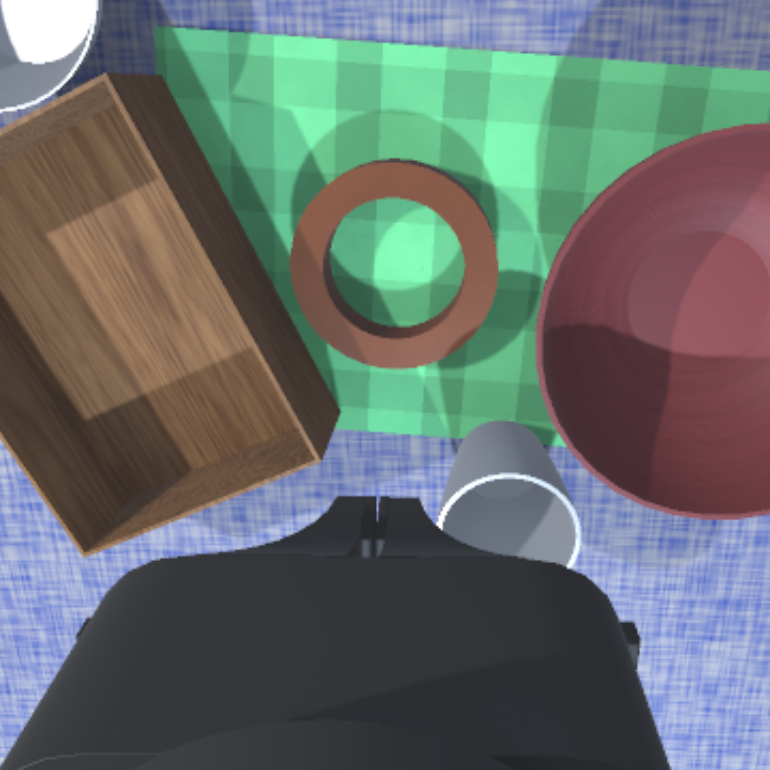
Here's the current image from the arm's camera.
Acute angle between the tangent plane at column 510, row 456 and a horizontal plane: 85°
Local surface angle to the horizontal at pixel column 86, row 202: 0°
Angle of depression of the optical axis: 69°
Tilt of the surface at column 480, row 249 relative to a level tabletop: 0°
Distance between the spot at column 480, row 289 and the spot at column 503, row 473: 10.1 cm
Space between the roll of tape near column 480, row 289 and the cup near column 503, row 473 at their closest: 5.1 cm
